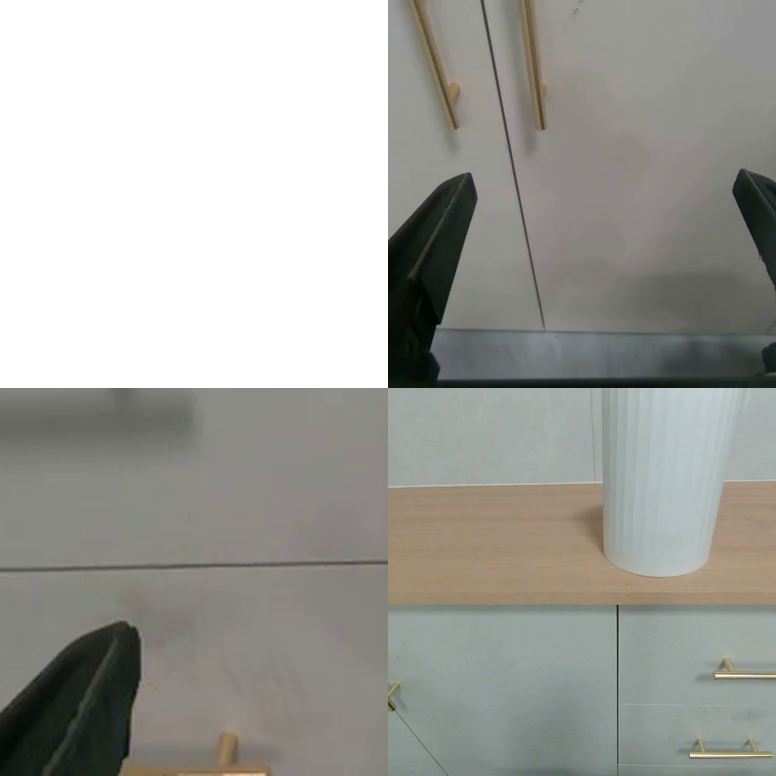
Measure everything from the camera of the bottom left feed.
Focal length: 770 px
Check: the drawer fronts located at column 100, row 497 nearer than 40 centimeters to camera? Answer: Yes
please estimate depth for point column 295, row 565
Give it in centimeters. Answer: 29.7 centimeters
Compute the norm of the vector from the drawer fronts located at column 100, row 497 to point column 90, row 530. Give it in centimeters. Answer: 1.6 centimeters
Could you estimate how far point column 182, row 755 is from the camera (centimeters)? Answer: 38.2 centimeters
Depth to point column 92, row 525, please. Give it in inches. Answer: 12.0 inches
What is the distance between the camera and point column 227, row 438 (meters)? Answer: 0.270 meters
